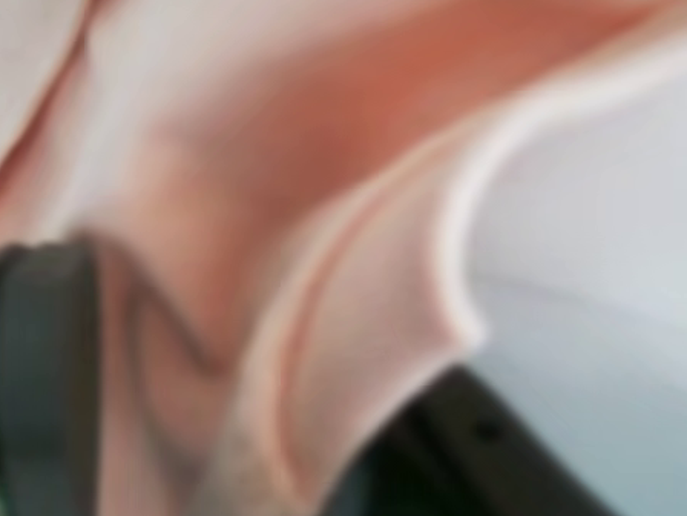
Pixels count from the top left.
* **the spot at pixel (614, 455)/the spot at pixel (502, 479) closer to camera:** spot at pixel (502, 479)
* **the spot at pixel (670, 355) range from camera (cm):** 9.5
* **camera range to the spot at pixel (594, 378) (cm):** 9.3
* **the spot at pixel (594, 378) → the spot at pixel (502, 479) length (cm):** 2.3
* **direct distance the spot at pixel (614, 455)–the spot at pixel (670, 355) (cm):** 1.2
